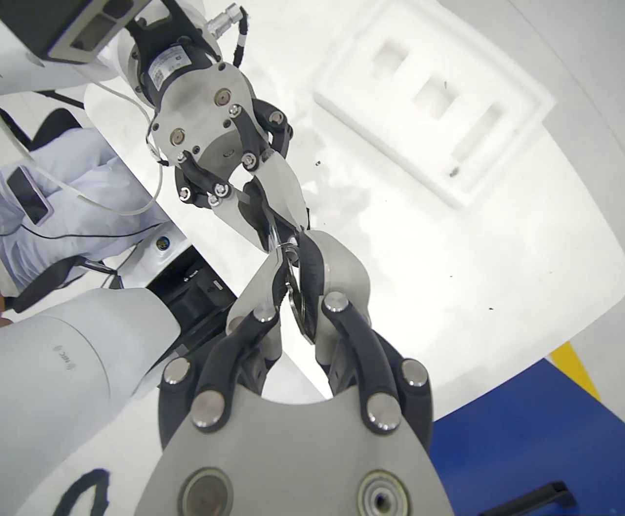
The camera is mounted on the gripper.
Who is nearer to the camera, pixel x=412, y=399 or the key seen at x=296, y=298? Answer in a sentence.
Between pixel x=412, y=399 and the key seen at x=296, y=298, the one more in the foreground is pixel x=412, y=399.

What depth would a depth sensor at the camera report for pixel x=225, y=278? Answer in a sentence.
The scene depth at pixel x=225, y=278 is 18.6 inches.

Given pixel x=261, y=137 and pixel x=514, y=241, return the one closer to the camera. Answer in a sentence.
Of the two, pixel x=261, y=137 and pixel x=514, y=241, the one nearest the camera is pixel x=261, y=137.

